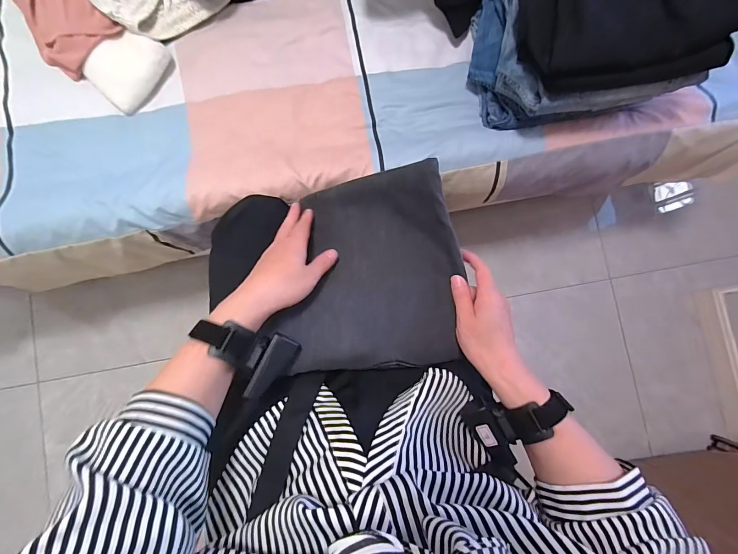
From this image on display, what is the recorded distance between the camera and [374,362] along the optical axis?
39.4cm

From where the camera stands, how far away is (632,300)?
1.04 m

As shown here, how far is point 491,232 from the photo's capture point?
3.491 ft

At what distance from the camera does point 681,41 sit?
0.48 m

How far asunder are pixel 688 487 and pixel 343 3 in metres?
1.34

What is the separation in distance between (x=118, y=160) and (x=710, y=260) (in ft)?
5.03

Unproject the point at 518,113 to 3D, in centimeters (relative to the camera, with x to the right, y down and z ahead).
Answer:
(26.0, -28.4, 60.8)

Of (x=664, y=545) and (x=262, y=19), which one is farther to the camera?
(x=262, y=19)

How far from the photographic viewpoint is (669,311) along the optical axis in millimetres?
1040

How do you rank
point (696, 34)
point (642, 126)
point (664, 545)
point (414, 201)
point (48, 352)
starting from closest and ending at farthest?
point (664, 545) < point (414, 201) < point (696, 34) < point (642, 126) < point (48, 352)

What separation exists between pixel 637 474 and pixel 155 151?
2.539 ft

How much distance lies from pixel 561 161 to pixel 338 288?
1.633ft

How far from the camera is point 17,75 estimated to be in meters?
0.61

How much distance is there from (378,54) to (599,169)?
1.564ft

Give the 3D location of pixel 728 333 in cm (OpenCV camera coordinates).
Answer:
(99.4, 15.7, 96.9)

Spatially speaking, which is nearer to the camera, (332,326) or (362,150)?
(332,326)

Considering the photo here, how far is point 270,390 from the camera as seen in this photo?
1.315 feet

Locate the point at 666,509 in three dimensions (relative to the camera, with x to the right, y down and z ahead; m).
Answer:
(0.252, 0.197, 0.297)

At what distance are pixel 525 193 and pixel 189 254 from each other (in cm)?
70.2

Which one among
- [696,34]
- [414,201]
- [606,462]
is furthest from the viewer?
[696,34]

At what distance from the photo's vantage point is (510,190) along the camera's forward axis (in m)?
0.68

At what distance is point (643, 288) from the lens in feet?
3.46

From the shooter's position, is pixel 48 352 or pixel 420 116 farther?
pixel 48 352
